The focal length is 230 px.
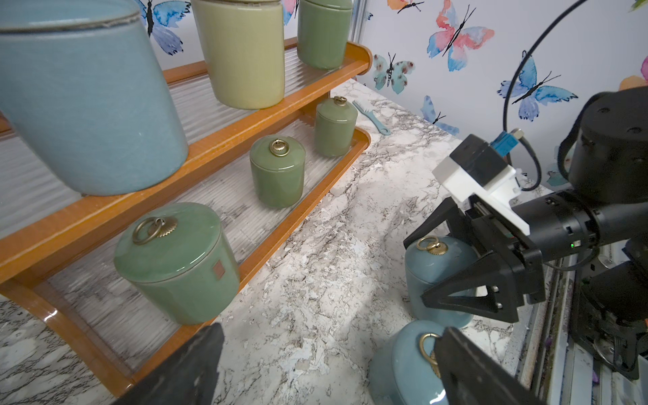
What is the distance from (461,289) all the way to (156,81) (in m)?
0.268

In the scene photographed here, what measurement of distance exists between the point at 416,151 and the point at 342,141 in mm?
229

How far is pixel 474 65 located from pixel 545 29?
13.5 centimetres

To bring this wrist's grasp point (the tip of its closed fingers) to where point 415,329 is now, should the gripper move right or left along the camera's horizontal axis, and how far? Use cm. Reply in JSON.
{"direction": "right", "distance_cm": 7.7}

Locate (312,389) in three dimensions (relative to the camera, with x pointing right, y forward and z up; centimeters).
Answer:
(-1.5, 22.7, -17.2)

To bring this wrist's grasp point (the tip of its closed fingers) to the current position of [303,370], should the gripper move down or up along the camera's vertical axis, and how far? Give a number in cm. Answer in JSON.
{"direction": "down", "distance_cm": 10.9}

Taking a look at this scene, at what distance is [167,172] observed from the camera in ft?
0.510

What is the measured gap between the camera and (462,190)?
0.182 meters

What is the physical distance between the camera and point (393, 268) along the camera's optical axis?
330 mm

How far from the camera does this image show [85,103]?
0.109 metres

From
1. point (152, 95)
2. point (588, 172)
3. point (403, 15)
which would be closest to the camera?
point (152, 95)

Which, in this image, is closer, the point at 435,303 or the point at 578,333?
the point at 435,303

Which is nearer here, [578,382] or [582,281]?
[578,382]

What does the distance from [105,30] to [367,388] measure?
0.318 m

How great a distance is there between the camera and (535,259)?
0.180m

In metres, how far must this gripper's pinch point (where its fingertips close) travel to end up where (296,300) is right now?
0.196

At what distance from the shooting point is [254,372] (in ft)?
0.748

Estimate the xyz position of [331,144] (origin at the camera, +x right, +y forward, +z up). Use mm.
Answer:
(8, 408, 103)

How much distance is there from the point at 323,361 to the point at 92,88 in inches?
10.69

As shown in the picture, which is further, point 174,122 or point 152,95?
point 174,122

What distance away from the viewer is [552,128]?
1.737 ft

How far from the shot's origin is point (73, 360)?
210 mm

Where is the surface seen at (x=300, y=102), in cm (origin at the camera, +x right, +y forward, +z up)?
(-3.1, 27.0, 11.5)

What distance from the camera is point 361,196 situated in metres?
0.412

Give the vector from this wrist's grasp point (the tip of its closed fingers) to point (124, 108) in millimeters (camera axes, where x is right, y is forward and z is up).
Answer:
(-108, 26, 99)

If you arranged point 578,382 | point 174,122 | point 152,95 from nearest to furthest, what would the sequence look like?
point 152,95, point 174,122, point 578,382
